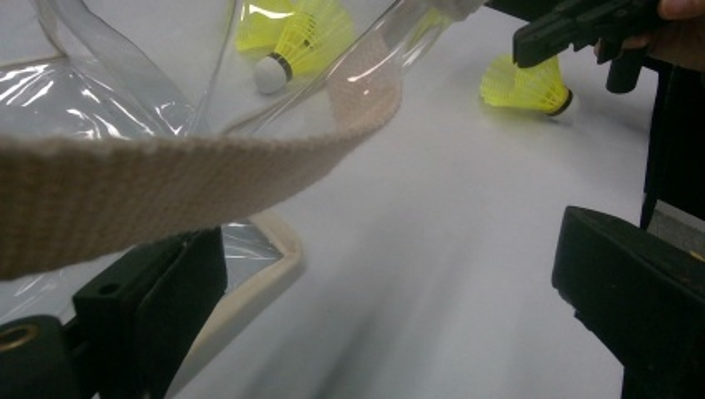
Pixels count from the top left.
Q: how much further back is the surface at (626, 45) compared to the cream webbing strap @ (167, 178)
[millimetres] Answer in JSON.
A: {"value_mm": 234}
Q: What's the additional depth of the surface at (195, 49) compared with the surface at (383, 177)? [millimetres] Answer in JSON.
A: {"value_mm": 67}
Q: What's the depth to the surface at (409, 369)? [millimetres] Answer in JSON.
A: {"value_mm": 149}
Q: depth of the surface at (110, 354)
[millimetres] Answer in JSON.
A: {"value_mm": 56}
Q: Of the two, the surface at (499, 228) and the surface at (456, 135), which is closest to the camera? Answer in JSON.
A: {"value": "surface at (499, 228)"}
